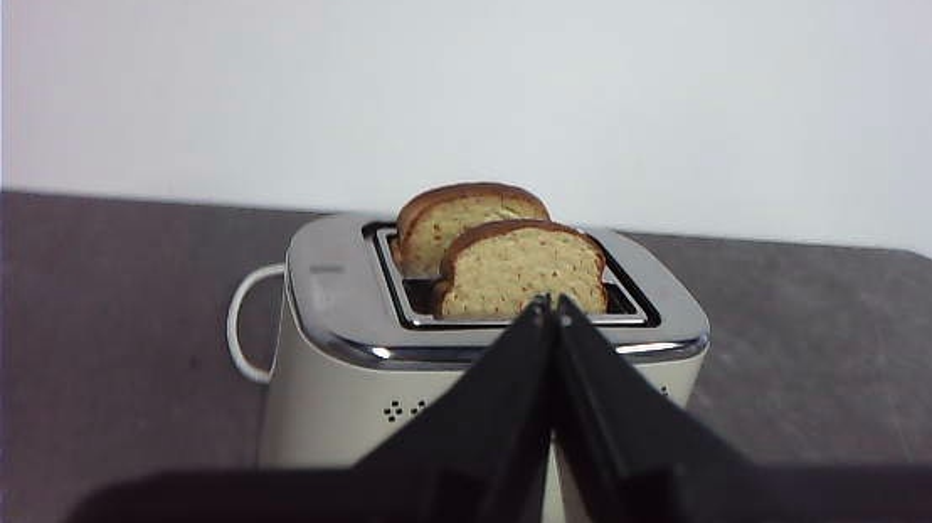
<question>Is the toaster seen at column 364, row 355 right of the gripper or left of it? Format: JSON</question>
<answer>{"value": "left"}</answer>
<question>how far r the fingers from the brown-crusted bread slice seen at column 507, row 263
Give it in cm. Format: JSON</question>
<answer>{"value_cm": 30.1}</answer>
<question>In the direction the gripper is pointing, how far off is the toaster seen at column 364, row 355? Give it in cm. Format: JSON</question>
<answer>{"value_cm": 20.3}</answer>
